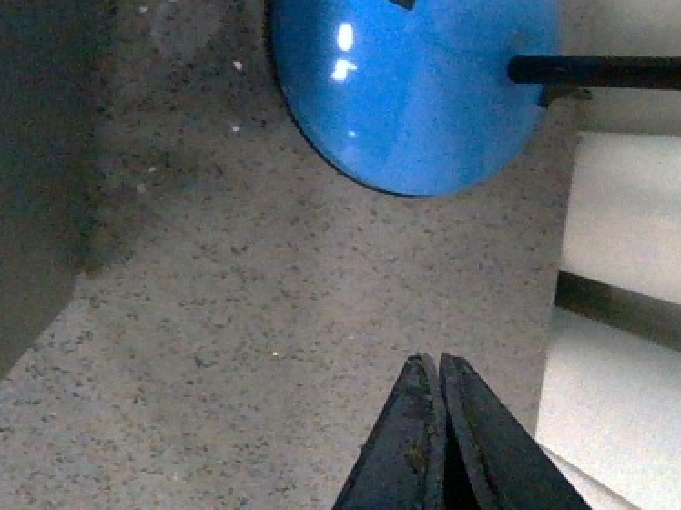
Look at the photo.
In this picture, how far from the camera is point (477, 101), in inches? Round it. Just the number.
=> 12
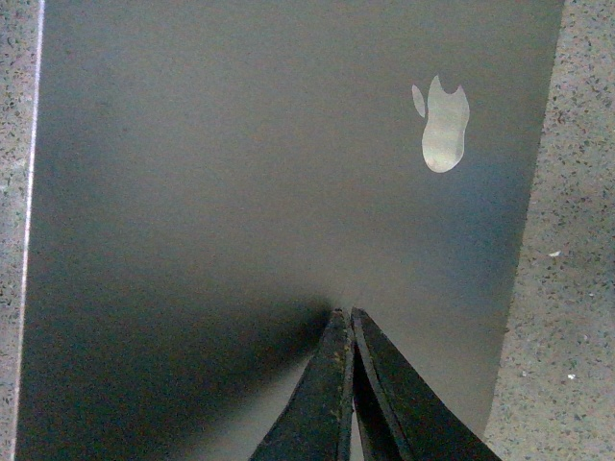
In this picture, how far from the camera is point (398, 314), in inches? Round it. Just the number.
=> 5
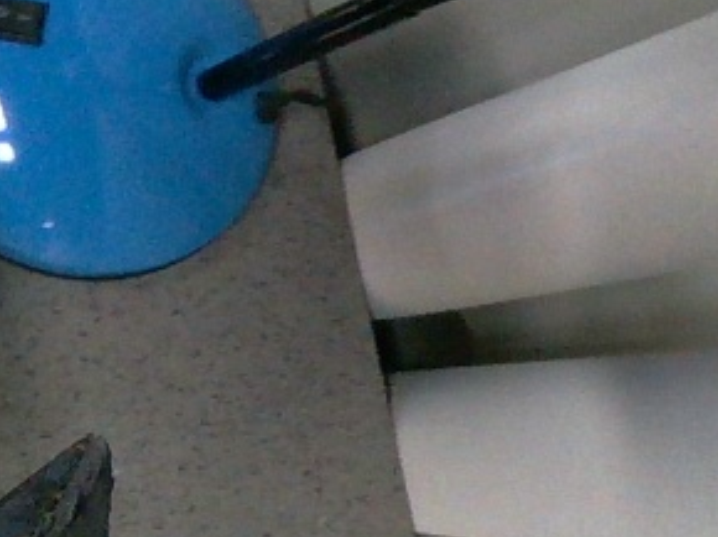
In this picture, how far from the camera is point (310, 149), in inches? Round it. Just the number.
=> 16
